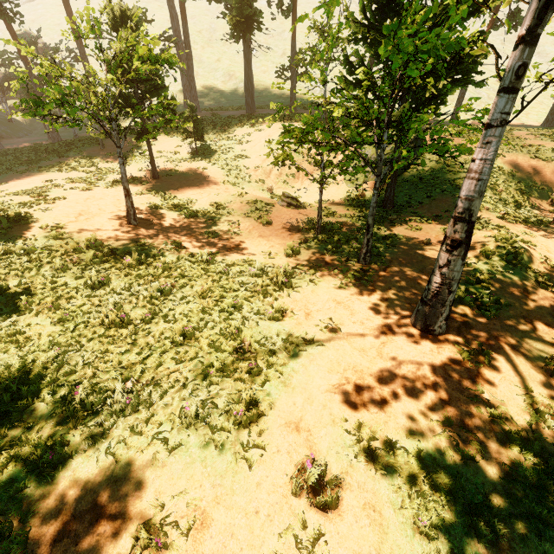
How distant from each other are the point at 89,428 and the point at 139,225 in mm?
9952

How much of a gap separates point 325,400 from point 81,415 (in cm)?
437

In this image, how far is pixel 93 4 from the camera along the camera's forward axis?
2306 inches

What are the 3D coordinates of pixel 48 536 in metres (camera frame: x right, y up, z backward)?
(-2.95, -3.34, -3.57)

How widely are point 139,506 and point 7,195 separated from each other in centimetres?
1817

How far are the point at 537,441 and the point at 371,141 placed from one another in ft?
28.9

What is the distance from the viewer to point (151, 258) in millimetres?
10438

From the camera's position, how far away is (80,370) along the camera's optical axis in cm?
573

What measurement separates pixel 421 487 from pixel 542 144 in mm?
26533

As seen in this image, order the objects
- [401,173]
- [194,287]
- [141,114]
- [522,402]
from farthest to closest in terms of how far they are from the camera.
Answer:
[401,173] → [141,114] → [194,287] → [522,402]

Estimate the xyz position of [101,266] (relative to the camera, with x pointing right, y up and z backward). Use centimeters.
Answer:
(-601, 37, -950)

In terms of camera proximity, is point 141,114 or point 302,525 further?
point 141,114

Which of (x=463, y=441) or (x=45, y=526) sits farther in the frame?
(x=463, y=441)

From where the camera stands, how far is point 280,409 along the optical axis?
16.9 feet

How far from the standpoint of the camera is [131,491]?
3986 millimetres

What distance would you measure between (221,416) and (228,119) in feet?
95.2

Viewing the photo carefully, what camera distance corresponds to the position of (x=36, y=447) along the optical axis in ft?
13.4

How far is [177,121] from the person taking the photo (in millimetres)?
28531

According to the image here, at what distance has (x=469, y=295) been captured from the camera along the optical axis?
8578mm

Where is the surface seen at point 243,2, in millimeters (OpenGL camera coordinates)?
(-2653, 21875, -22047)

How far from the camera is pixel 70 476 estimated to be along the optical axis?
13.4 ft

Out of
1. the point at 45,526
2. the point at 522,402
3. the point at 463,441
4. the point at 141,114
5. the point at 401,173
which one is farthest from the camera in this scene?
the point at 401,173
